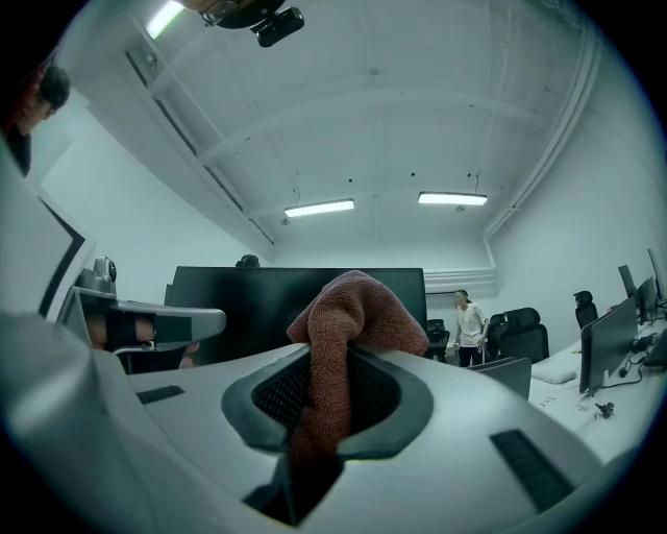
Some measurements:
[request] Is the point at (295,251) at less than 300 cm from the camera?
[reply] No
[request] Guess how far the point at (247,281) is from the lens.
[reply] 30 cm
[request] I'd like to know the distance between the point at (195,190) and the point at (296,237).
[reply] 256 cm
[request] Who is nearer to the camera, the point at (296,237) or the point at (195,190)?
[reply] The point at (195,190)
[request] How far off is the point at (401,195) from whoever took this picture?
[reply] 261 cm
